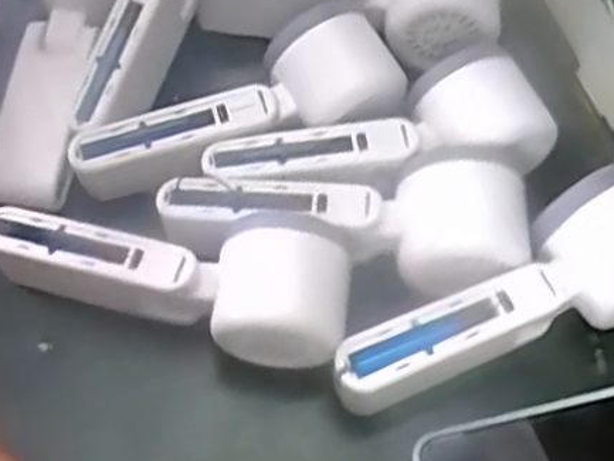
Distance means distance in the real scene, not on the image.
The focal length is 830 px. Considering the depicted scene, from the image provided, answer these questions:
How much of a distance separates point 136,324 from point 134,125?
3.77 inches

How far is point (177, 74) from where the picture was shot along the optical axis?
44.3cm

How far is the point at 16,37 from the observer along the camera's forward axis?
0.424 m

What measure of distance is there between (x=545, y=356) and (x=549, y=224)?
61 millimetres

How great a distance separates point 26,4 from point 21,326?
0.557 feet

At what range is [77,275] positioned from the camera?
36.5 cm

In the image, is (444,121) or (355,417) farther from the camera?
(444,121)

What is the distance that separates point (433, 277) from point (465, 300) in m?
0.025

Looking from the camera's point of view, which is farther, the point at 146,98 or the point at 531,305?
the point at 146,98

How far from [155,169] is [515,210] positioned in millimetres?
169

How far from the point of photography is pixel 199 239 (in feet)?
1.227

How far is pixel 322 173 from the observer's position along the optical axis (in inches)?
15.36

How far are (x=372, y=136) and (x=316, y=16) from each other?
6.7 centimetres

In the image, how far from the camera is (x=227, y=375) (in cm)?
37.7

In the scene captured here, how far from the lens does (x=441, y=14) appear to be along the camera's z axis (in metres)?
0.420

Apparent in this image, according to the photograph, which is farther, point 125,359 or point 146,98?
point 146,98

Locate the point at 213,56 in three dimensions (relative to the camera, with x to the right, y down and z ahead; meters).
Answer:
(-0.052, -0.096, 0.456)

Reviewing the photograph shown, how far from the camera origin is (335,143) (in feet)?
1.299

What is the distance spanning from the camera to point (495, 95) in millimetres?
424

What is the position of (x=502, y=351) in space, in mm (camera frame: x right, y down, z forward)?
(87, 54, 378)

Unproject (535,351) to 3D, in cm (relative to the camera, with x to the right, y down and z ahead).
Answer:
(10.4, 5.5, 39.0)
